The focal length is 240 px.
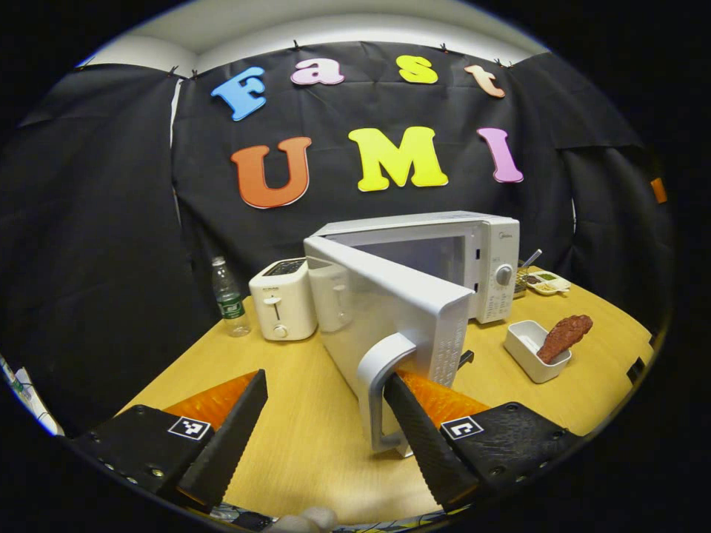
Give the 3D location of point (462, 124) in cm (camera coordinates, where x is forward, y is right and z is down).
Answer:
(74.1, 46.1, -66.2)

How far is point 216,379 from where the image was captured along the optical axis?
1.108 ft

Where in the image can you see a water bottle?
[229, 297]

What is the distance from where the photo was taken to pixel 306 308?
1.561ft

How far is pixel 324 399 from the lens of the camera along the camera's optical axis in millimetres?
303

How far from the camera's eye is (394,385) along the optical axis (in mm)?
122

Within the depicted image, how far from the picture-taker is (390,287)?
15.3 cm

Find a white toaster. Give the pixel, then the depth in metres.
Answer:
(284,299), 0.448 metres

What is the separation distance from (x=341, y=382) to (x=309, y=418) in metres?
0.09

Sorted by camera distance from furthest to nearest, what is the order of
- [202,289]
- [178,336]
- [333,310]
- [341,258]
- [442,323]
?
[202,289]
[178,336]
[333,310]
[341,258]
[442,323]

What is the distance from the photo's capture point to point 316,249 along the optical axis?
313 mm

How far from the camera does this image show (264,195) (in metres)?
0.77

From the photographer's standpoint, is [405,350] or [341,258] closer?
[405,350]

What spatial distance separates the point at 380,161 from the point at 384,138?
117mm

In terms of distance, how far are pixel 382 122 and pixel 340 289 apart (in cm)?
83.6

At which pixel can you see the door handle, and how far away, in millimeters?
(376, 363), 131 millimeters

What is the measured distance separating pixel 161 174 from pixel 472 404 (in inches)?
41.12

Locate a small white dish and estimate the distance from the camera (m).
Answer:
(526, 346), 0.288 m

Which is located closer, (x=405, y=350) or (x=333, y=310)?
(x=405, y=350)

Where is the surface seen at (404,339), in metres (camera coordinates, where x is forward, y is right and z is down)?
(0.141, 0.031, 0.052)

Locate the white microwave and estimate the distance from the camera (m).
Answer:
[492, 256], 0.396 m

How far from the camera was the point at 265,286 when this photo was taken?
0.44m
